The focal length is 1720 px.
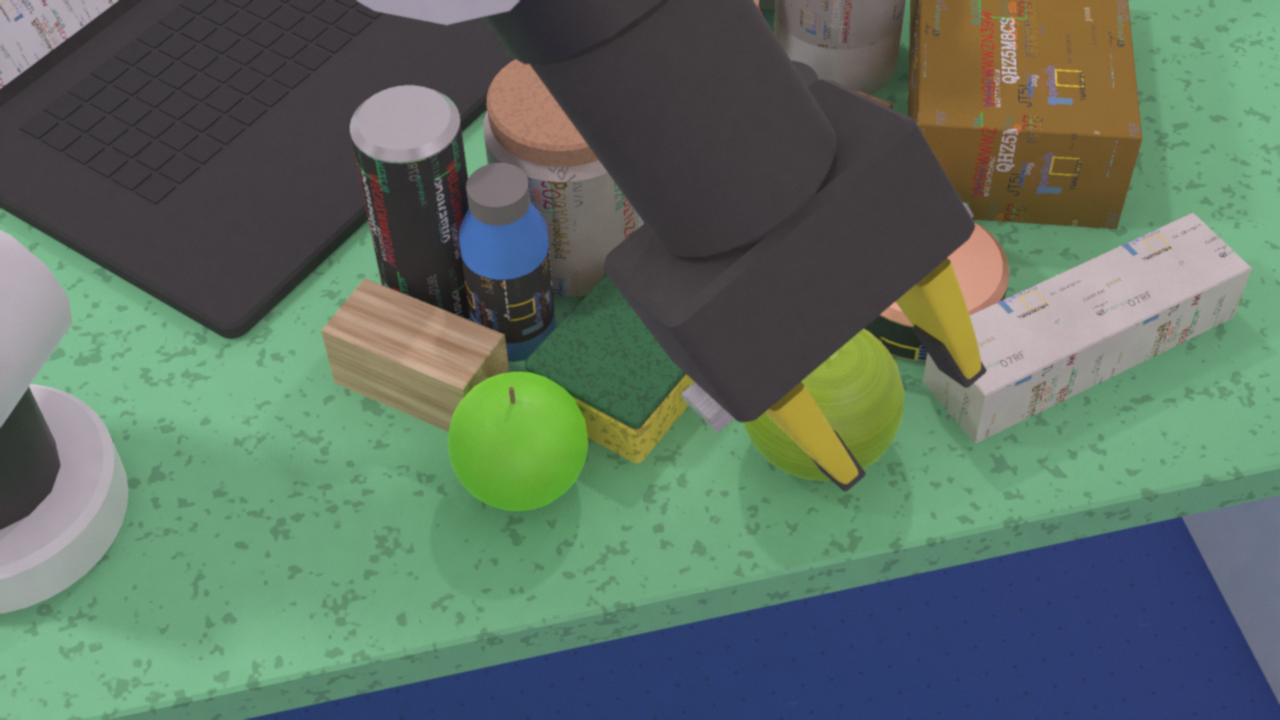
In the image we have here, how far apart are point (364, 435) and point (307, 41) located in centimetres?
29.8

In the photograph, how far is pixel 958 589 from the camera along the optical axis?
6.069 ft

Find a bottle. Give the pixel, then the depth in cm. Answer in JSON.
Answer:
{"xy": [507, 259], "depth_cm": 84.3}

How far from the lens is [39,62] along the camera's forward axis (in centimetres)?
103.2

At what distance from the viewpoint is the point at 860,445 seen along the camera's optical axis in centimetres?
80.8

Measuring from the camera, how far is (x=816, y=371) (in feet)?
2.634

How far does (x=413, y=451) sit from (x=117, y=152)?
0.915 ft

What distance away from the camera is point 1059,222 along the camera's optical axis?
95.4 centimetres

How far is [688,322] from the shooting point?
19.25 inches

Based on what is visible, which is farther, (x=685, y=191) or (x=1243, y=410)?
(x=1243, y=410)

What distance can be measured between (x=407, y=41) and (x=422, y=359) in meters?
0.279

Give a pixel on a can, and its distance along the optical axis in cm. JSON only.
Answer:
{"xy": [414, 192], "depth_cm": 83.0}

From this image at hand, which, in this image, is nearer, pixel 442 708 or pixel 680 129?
pixel 680 129

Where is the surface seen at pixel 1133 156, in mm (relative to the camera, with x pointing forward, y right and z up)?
(910, 261, 108)

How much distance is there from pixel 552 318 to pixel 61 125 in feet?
1.086

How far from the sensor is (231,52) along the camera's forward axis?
104.3cm

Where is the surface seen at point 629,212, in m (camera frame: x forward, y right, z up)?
(0.894, -0.005, 0.077)

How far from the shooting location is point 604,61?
0.454 metres

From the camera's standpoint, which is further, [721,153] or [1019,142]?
[1019,142]
